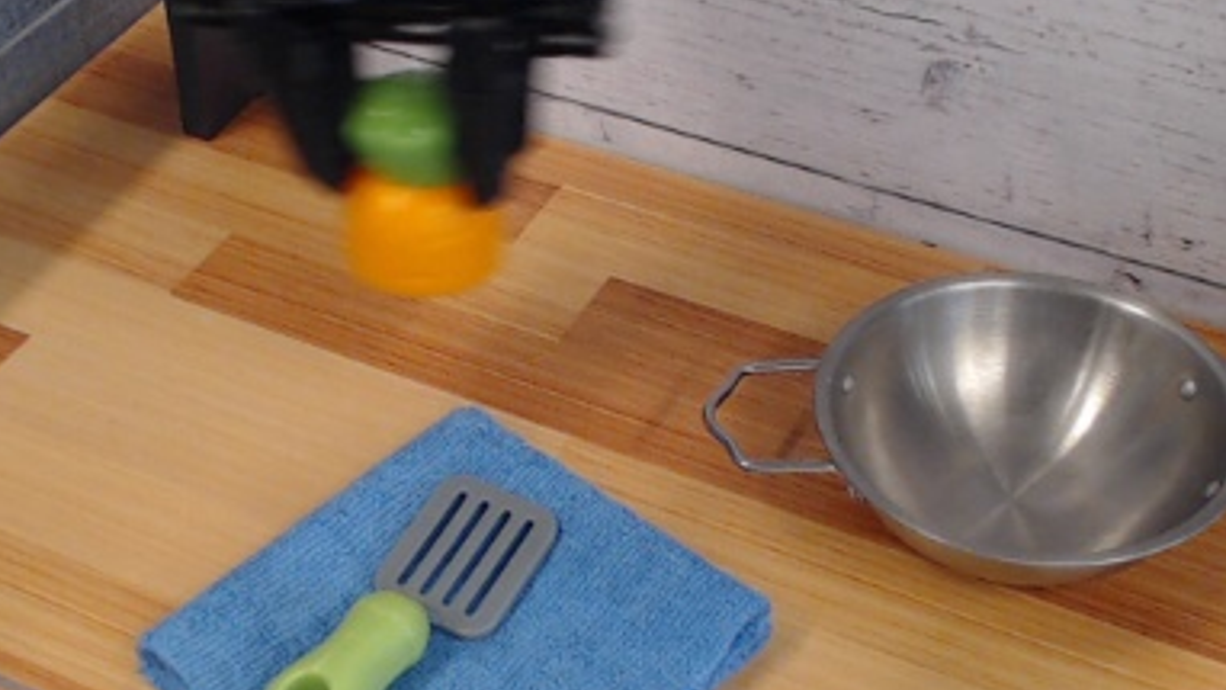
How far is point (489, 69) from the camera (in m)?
0.426
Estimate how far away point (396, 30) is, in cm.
43.8
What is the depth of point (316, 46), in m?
0.448
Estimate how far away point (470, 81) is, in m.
0.430
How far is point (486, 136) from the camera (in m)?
0.440
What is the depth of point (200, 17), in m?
0.451
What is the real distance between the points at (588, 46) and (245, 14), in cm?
7.7
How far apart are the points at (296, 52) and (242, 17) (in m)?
0.014
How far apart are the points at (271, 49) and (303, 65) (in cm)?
0.8
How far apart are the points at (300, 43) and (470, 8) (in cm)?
4.3
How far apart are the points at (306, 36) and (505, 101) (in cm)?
4.9
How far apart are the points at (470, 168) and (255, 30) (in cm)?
5.7
